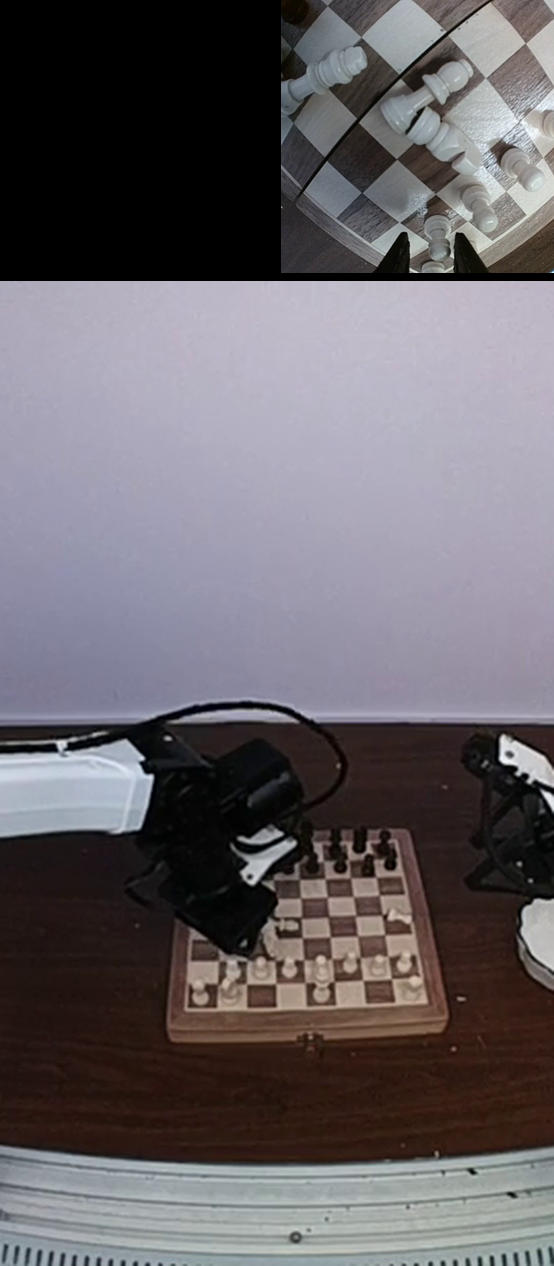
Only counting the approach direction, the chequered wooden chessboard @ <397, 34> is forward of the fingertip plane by 3 centimeters.
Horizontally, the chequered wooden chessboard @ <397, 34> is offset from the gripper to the left.
